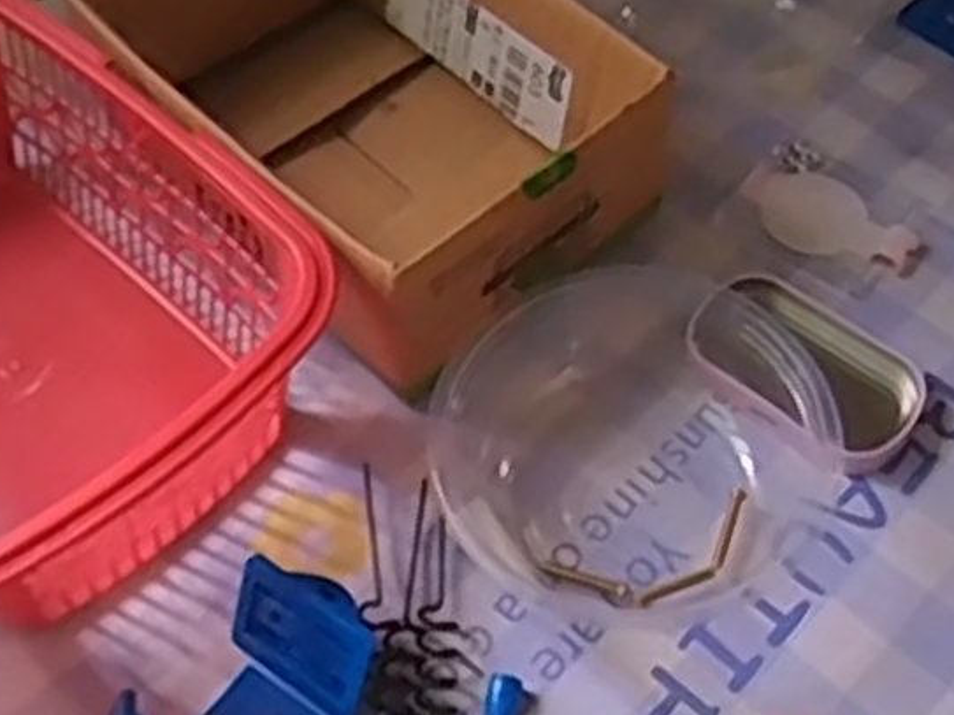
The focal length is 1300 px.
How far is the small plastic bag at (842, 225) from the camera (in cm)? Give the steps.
Edge pixels: (741, 187), (922, 248)
Real span ≈ 7.1 cm
Apparent span = √((922 − 741)² + (248 − 187)²) = 191 px
Depth = focal length × real span / apparent span = 1300 × 7.1 / 191 = 48.3 cm
